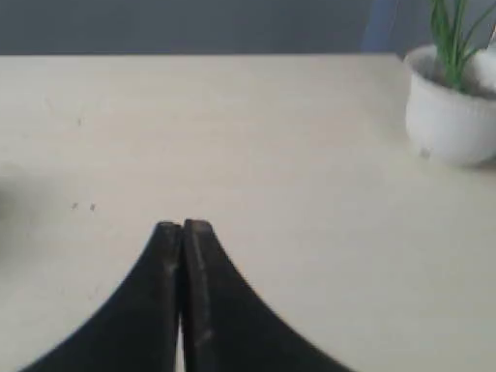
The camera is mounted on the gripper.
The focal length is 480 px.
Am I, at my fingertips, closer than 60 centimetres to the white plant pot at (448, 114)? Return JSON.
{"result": true}
